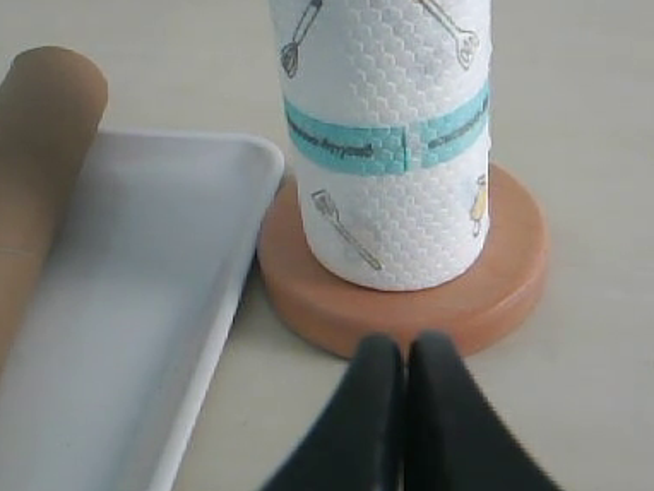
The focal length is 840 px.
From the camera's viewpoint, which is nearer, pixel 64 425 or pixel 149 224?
pixel 64 425

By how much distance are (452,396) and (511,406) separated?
232 mm

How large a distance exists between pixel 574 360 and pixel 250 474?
13.1 centimetres

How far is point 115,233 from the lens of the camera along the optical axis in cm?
41.4

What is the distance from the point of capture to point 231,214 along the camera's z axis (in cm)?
41.9

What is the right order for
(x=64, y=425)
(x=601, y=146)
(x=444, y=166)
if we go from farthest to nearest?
1. (x=601, y=146)
2. (x=64, y=425)
3. (x=444, y=166)

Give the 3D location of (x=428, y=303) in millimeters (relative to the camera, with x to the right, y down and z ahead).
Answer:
(40, 23, 335)

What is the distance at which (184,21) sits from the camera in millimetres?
588

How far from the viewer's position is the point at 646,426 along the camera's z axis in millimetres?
307

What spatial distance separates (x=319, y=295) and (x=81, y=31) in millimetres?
334

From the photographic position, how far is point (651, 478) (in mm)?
292

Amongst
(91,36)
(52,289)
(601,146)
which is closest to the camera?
(52,289)

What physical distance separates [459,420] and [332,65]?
0.599 ft

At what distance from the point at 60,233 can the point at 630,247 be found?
26.7 centimetres

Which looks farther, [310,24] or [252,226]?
[252,226]

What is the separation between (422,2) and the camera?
24.0cm

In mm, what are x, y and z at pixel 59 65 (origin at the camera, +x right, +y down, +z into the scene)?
(-130, -88, 422)

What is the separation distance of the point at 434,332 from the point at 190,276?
119 millimetres

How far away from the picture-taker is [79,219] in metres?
0.424

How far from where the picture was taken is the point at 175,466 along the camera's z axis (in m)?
0.308

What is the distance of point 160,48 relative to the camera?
1.835ft

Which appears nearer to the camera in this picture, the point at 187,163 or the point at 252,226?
the point at 252,226

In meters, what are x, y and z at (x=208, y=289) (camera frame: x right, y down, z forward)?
(-0.052, 0.019, 0.381)
